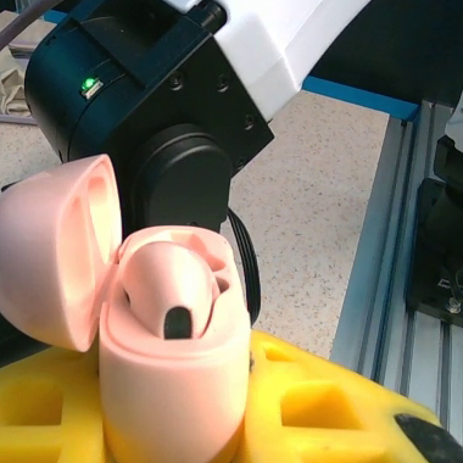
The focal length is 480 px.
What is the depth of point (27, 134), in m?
0.593
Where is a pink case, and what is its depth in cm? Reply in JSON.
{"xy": [63, 278], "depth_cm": 5.5}
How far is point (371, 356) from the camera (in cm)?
38.9
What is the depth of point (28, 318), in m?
0.058
